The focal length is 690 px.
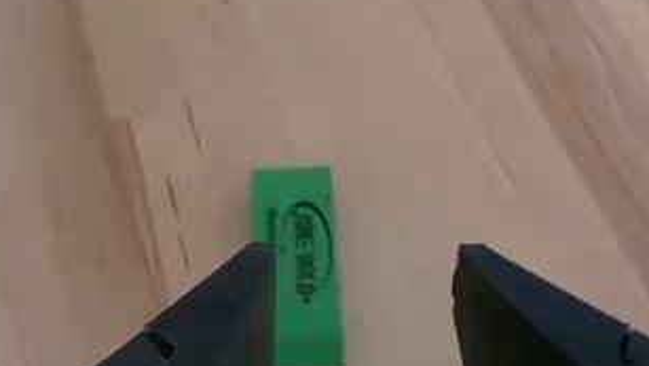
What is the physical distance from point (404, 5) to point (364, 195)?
64 millimetres

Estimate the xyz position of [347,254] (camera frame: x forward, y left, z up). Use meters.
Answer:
(0.169, -0.006, -0.017)

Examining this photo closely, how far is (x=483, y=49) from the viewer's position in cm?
19.6

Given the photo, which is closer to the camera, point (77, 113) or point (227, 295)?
point (227, 295)

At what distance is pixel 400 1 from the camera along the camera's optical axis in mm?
203

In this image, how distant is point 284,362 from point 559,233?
75 millimetres

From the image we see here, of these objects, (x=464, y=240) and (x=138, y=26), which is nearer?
(x=464, y=240)

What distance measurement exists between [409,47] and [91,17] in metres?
0.093

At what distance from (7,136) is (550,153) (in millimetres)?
144

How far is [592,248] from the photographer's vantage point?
17.1 centimetres

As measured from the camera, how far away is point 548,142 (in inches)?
7.24

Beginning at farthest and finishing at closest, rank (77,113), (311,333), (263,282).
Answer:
(77,113) > (311,333) > (263,282)

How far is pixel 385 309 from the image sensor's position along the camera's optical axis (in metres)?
0.163

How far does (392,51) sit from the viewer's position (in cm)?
19.5

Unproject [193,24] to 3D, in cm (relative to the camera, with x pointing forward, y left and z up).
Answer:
(19.7, 3.8, 4.6)

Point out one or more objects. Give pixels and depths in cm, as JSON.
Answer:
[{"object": "green eraser", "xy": [297, 269], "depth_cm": 16.0}]

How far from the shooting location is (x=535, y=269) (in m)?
0.169

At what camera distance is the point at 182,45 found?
0.194 meters
